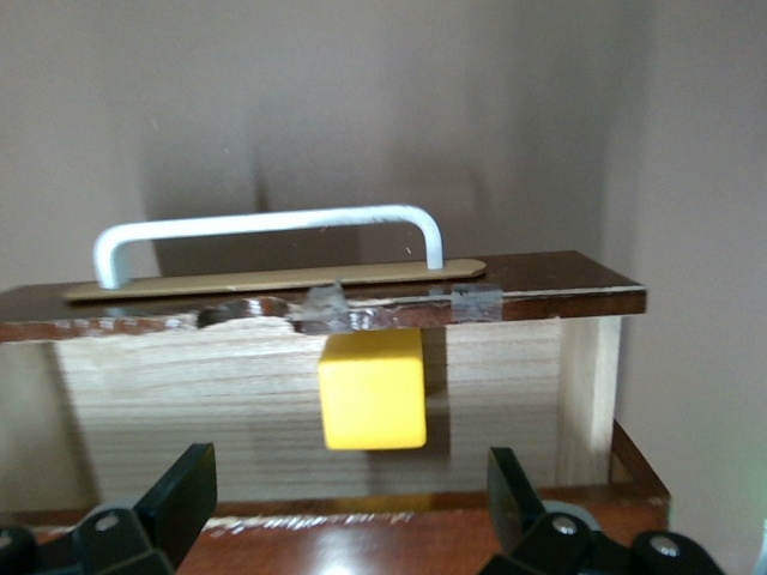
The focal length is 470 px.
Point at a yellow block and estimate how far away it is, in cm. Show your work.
Location: (372, 370)
Opposite edges: (320, 393), (424, 387)
Size in pixels = sqrt((424 - 320)^2 + (393 - 387)^2) = 104 px
True size: about 5.1 cm
Depth = focal length * true size / size in pixels = 470 * 5.1 / 104 = 23.0 cm
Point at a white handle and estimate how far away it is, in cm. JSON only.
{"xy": [113, 276], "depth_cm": 22.4}
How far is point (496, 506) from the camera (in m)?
0.135
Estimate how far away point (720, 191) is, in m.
0.348
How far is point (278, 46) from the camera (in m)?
0.330
